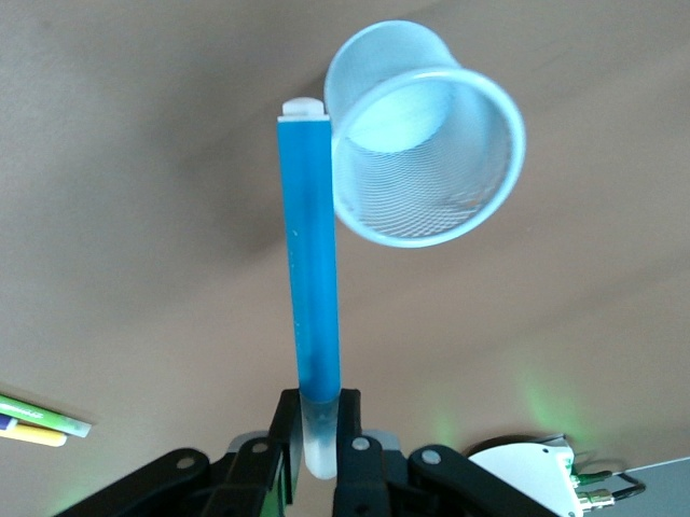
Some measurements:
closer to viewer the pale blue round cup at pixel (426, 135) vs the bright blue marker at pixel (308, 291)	The bright blue marker
